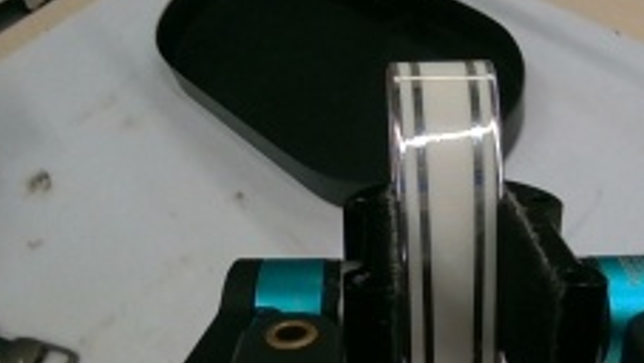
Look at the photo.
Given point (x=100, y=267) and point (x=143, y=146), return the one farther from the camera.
The more distant is point (x=143, y=146).

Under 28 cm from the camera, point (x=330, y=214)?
No

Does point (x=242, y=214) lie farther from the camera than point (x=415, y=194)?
Yes

